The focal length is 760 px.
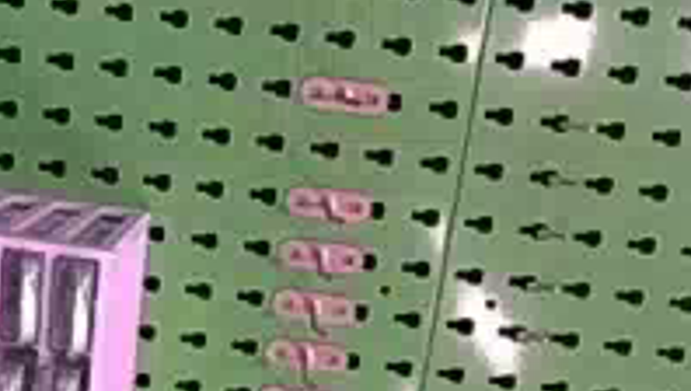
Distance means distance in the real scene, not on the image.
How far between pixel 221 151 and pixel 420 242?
0.663ft

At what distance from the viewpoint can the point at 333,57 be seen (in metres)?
0.676

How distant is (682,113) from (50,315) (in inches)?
22.24

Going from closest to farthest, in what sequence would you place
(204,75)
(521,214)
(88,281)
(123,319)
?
(88,281) → (123,319) → (204,75) → (521,214)

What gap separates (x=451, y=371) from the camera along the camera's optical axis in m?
0.770

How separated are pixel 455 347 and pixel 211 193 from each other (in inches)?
10.76

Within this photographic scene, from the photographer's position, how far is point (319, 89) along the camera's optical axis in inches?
26.82

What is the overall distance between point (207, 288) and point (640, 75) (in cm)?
43.9

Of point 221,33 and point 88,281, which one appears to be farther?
point 221,33

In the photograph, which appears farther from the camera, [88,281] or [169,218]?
[169,218]

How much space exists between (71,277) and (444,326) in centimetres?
35.4

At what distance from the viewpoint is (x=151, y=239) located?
700 millimetres

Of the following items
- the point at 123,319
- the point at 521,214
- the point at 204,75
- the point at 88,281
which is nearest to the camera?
the point at 88,281

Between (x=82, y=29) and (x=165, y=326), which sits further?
(x=165, y=326)

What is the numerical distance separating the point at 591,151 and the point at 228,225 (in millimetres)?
334

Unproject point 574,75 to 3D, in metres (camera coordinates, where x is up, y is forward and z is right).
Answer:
(0.108, 0.703, 0.200)

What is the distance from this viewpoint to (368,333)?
72.6 centimetres

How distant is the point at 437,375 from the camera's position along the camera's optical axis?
74.7 cm

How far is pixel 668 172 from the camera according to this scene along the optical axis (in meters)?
0.716

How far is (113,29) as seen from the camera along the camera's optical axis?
0.658 metres

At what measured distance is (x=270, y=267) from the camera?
709 mm

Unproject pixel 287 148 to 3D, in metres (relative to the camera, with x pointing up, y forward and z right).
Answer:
(0.043, 0.689, -0.055)

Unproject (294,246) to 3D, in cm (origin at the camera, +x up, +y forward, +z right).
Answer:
(-4.7, 70.6, -4.9)
